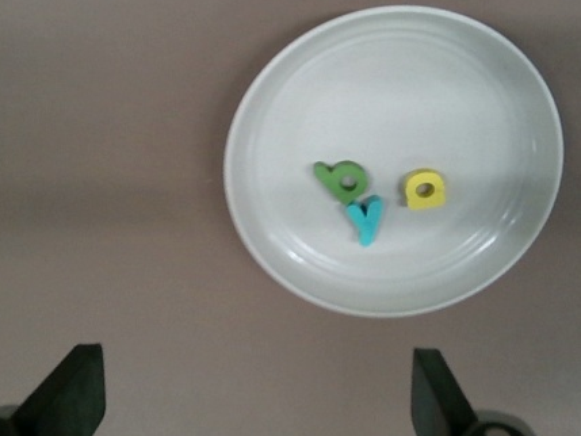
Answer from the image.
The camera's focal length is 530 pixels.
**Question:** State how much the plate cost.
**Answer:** I can't tell the plate's price from a photo.

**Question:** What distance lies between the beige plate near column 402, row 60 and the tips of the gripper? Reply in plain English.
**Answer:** Measured at the fingertips, my distance to the beige plate near column 402, row 60 is 19.9 centimeters.

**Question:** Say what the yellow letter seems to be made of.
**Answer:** Foam, plastic or painted wood

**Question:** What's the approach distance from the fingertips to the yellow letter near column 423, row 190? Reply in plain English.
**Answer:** For the fingertips to be even with the yellow letter near column 423, row 190, the arm must advance 17.7 centimeters.

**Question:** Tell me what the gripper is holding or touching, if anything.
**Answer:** Nothing

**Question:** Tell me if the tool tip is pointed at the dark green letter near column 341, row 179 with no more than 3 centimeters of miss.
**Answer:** No.

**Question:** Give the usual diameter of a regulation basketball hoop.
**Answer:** 18 inches (about 46 cm)

